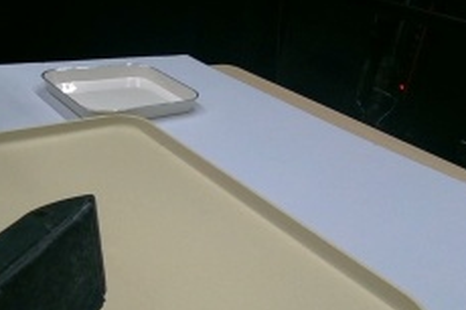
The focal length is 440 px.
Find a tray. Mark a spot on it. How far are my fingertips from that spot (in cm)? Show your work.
Where the fingertips would meet: at (311, 209), depth ≈ 11.2 cm
Tray: at (112, 88), depth ≈ 57.8 cm
Forward = object depth - fingertip depth = 57.8 - 11.2 = 46.6 cm
Right of the fingertips ≈ -22.5 cm
Down from the fingertips ≈ -13.2 cm
Straight-line distance = √(forward² + right² + down²) = √(46.6² + (-22.5)² + (-13.2)²) = 53.4 cm
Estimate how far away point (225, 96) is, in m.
0.62
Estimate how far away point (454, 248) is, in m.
0.37
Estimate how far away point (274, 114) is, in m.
0.58
